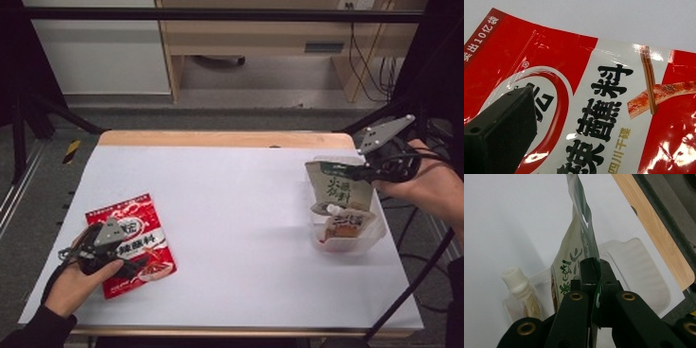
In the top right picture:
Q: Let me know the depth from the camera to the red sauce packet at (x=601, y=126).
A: ~0.127 meters.
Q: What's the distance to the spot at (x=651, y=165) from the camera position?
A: ~0.104 meters.
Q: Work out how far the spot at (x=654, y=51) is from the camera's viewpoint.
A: ~0.143 meters.
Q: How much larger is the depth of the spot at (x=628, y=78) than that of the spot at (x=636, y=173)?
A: ~0.031 meters.
